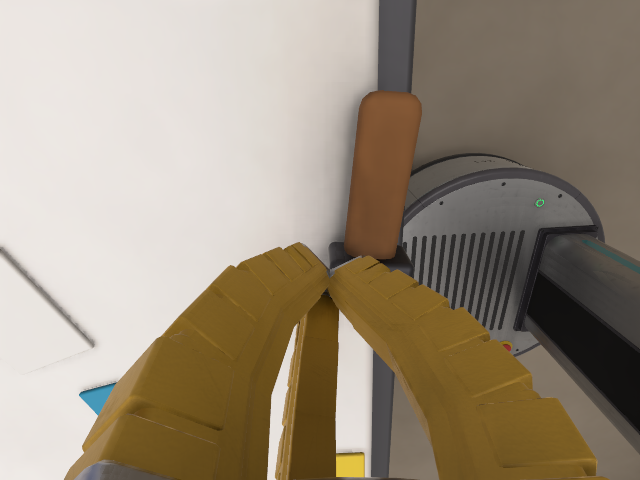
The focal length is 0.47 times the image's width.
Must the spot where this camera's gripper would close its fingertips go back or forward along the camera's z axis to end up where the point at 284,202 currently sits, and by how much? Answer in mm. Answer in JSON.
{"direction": "forward", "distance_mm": 39}

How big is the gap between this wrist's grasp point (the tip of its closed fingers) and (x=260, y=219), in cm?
6.5

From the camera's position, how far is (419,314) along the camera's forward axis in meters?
0.089

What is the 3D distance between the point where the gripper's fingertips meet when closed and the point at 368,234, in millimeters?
40

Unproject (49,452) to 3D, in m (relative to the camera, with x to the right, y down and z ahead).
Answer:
(-0.233, 0.183, 0.267)

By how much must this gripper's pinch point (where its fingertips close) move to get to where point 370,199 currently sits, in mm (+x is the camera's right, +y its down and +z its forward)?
(22, -39, 16)

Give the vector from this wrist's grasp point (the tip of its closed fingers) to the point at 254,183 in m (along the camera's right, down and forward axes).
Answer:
(-0.038, -0.050, 0.034)

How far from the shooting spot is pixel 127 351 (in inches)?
8.63

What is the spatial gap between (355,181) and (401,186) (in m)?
0.022

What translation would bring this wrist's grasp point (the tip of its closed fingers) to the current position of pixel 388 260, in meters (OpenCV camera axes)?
(0.034, -0.009, 0.029)

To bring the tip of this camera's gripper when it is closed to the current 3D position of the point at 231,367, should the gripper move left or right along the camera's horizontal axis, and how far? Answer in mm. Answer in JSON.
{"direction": "left", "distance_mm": 19}

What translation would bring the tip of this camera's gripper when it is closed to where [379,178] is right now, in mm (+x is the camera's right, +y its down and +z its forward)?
(26, -48, 11)

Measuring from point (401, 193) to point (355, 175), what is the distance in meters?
0.024

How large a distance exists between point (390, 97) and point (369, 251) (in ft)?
0.240

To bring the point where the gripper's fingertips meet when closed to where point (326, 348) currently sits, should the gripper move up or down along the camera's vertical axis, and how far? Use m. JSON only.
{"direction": "down", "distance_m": 0.020}

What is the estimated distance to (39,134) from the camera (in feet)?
0.515

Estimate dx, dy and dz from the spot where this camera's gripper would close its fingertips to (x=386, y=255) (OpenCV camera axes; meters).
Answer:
(0.033, -0.011, 0.029)

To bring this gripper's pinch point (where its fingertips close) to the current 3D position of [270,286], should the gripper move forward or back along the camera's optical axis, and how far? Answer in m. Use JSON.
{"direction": "back", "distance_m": 0.048}

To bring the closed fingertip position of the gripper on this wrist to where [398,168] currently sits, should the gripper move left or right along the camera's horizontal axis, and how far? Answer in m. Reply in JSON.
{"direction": "right", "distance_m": 0.034}

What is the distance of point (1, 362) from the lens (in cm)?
22.3
